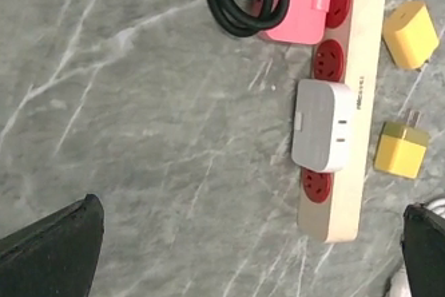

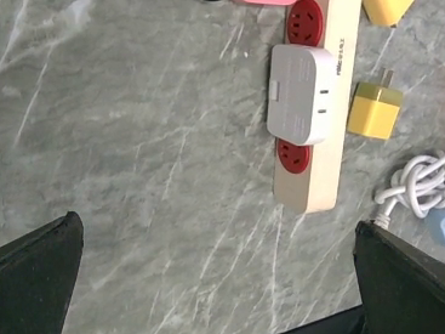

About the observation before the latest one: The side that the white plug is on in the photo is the right.
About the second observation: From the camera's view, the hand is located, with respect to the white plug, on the left.
